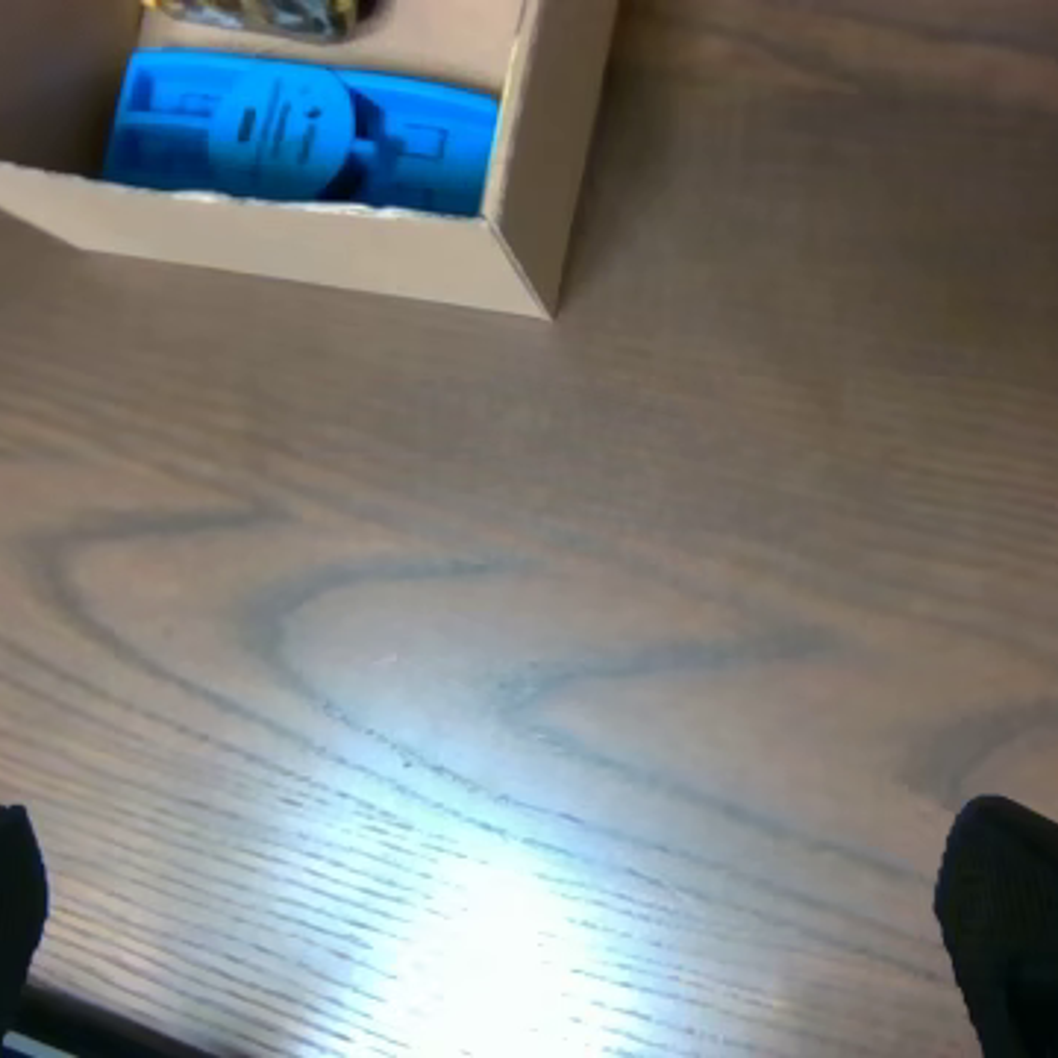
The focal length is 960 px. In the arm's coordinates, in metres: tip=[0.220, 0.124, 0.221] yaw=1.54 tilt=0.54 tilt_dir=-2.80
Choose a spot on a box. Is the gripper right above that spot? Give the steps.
Box: pixel (10, 63)
Where the gripper would land: (632, 676)
Offset right in the image ~ -0.201 m
Offset up in the image ~ 0.204 m
Image right, in the arm's axes = (cos(yaw), sin(yaw)) = (cos(1.54), sin(1.54)) = (0.031, 1.000)
Image up, in the arm's axes = (-sin(yaw), cos(yaw)) = (-1.000, 0.031)
Move = offset right * image right + offset up * image up = -0.201 * (0.031, 1.000) + 0.204 * (-1.000, 0.031) = (-0.210, -0.195) m
Goal = tip + move = (0.220, 0.124) + (-0.210, -0.195) = (0.010, -0.071) m
Length of the move = sqrt((-0.210)**2 + (-0.195)**2) = 0.287 m
Lined up (within 0.02 m)? 0.287 >= 0.02, so no
